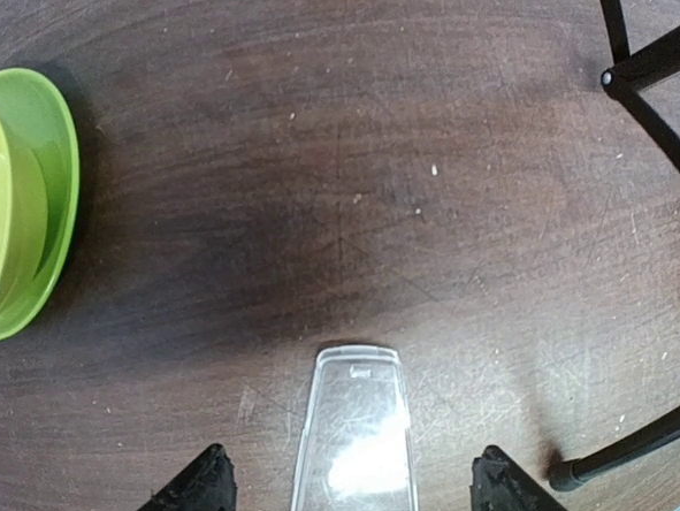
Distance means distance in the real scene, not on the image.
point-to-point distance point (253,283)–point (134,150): 3.6 inches
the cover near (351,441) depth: 6.9 inches
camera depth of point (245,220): 6.8 inches
